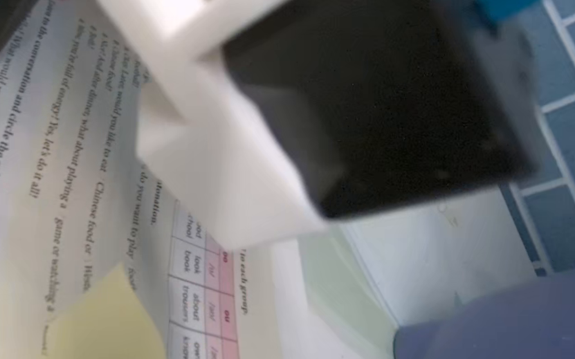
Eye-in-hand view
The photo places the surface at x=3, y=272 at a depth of 121 millimeters.
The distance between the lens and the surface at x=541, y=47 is 520 millimeters.
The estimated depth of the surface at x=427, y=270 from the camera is 352 millimeters.
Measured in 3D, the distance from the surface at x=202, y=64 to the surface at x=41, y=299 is 105 millimeters.
